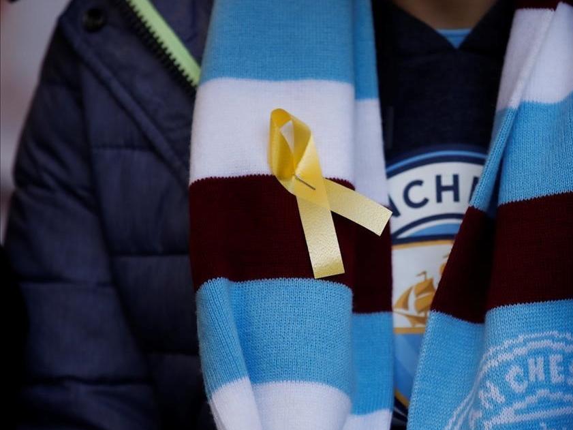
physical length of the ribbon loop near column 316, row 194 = 9.3 cm
